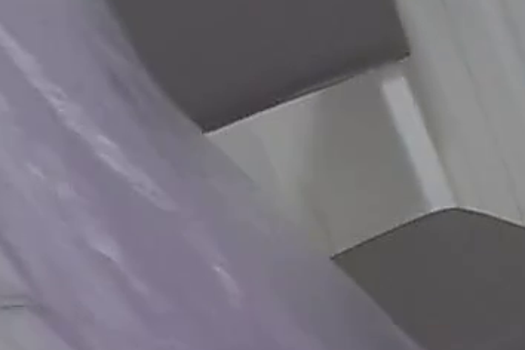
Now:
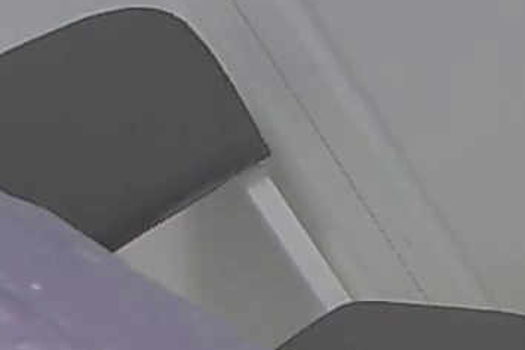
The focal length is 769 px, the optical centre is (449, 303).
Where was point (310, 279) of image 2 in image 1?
[422, 176]
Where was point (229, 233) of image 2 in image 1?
[355, 114]
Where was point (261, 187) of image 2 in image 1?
[395, 83]
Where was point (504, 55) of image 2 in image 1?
out of view
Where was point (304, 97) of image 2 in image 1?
[452, 8]
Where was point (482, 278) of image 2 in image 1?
out of view
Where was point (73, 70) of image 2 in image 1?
out of view
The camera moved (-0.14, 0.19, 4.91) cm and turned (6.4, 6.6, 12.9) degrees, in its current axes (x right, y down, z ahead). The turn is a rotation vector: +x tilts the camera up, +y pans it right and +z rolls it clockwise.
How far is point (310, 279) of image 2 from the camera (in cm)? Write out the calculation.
Match in image 1: (422, 176)
Lens distortion: small
Corrected for the turn = (422, 176) rotated by (-6.4, -6.6, -12.9) degrees = (316, 281)
Disparity in x = 316 - 310 = 6 px, too small to triangulate
Depth by eye ≈ 72.6 cm
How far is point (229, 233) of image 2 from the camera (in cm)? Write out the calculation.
Match in image 1: (355, 114)
Lens distortion: too large to triangulate
Depth by eye ≈ 87.1 cm
